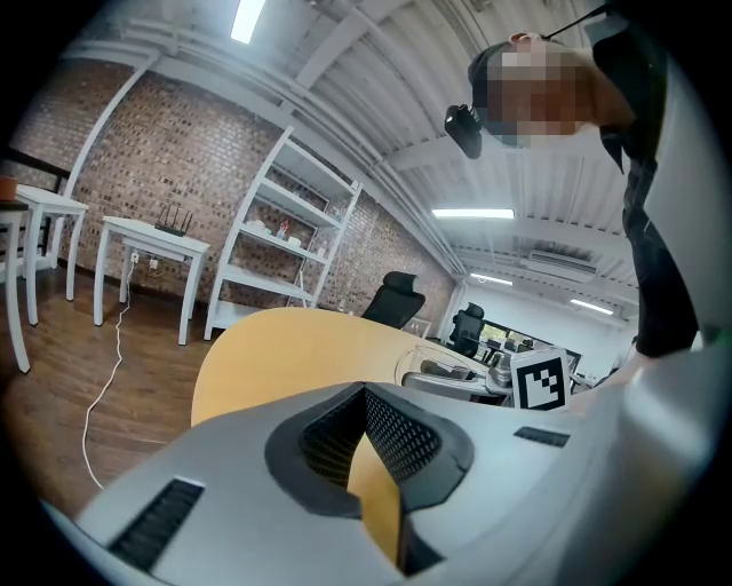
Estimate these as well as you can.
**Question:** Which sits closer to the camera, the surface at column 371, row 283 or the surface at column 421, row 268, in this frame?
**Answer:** The surface at column 371, row 283.

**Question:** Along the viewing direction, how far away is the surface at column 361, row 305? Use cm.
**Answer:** 314 centimeters.

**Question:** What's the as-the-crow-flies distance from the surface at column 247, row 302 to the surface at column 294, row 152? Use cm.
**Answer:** 169 centimeters.

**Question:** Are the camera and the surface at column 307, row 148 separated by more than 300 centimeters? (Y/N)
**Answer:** N.

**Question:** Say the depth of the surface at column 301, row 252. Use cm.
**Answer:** 150 centimeters.

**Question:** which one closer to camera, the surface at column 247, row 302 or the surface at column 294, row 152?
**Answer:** The surface at column 294, row 152.

